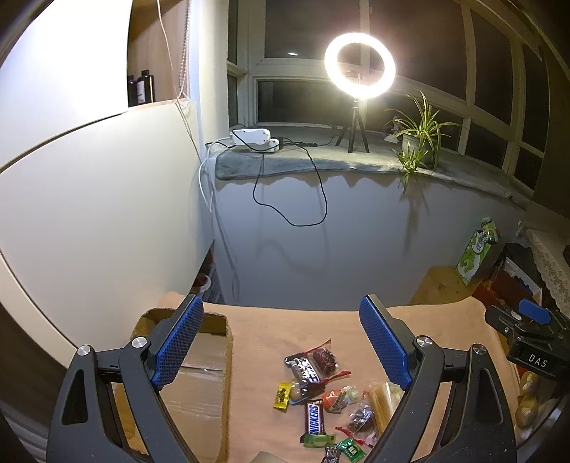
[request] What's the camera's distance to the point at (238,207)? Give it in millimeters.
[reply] About 723 mm.
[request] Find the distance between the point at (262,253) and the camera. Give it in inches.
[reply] It's roughly 32.7 in from the lens.
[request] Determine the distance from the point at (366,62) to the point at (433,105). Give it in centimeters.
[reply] My estimate is 55.8 cm.
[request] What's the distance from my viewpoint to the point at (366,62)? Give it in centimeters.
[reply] Depth: 85.3 cm.
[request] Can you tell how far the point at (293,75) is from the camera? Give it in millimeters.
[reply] 1028 mm or so.
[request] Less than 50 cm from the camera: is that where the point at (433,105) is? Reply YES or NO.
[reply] NO
